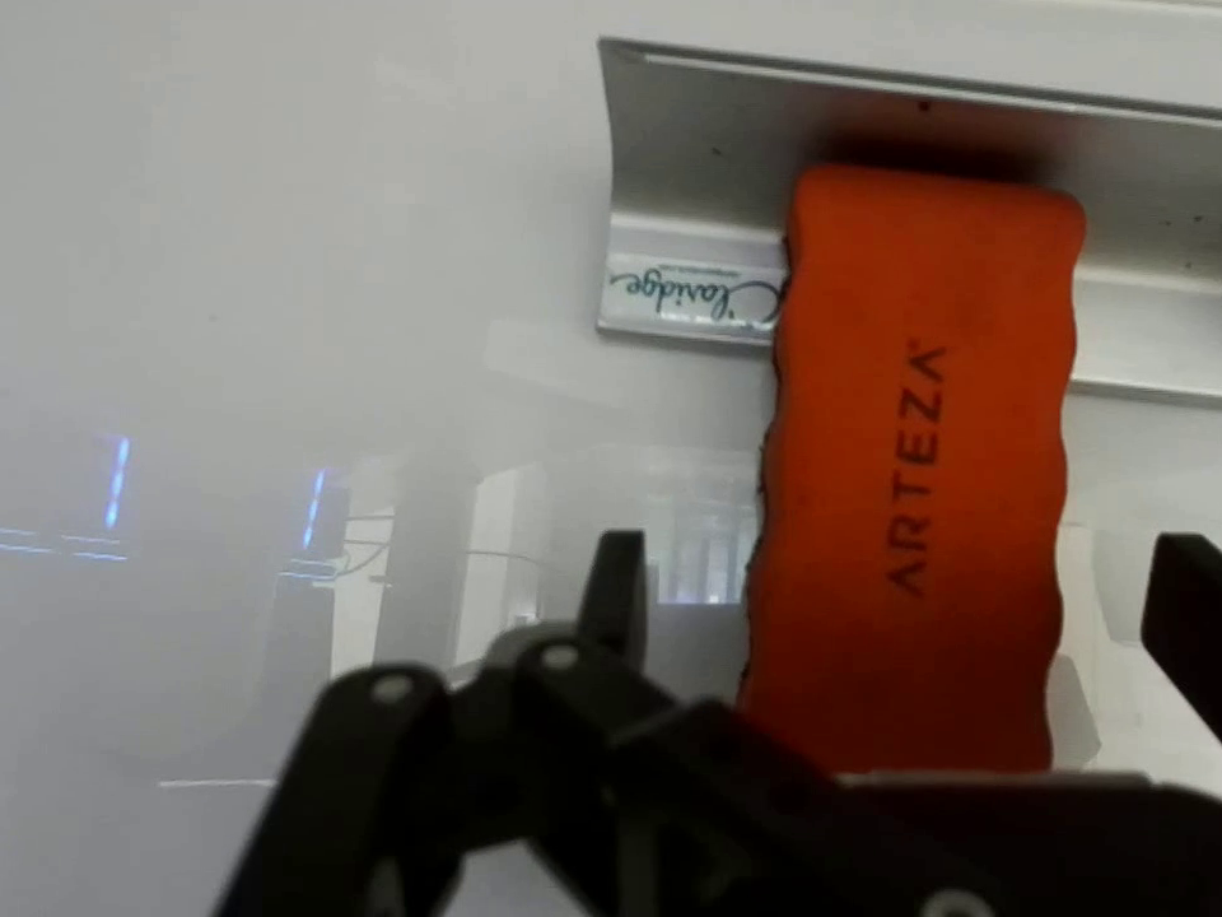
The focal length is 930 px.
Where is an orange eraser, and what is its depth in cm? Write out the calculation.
Position in the image: (905, 596)
Opposite edges: (763, 464), (1064, 481)
Size in the image = √((1064 − 763)² + (481 − 464)²) = 301 px
True size ≈ 5.3 cm
Depth = focal length × true size / size in the image = 930 × 5.3 / 301 = 16.4 cm
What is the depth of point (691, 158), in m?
0.18
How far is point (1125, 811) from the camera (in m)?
0.09
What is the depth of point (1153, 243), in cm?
19.0
